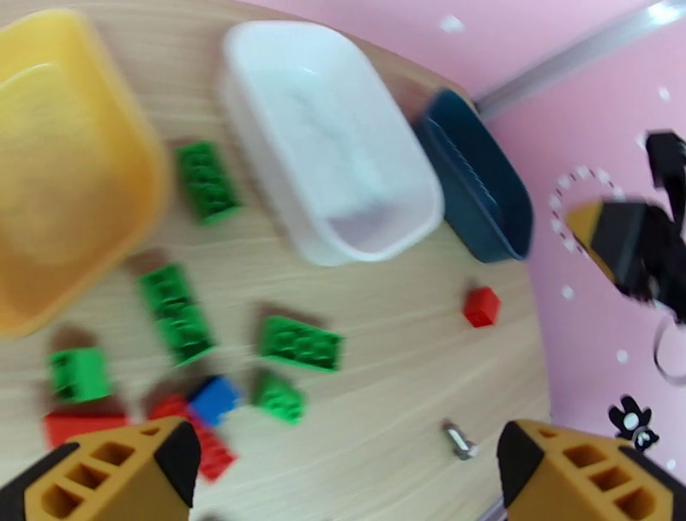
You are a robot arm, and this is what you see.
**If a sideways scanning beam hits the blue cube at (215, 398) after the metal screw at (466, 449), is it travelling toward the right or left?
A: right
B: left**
B

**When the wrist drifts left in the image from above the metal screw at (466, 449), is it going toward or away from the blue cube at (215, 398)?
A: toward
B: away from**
A

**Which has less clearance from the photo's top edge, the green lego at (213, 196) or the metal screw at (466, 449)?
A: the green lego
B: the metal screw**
A

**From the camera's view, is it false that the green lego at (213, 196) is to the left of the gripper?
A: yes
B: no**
B

